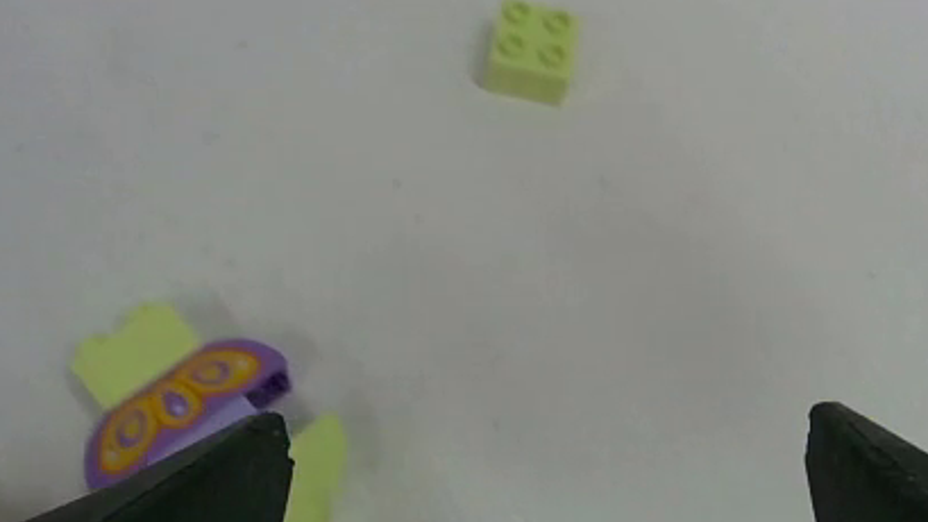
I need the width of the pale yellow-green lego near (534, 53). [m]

0.034

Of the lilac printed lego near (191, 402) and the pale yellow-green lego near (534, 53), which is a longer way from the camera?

pale yellow-green lego

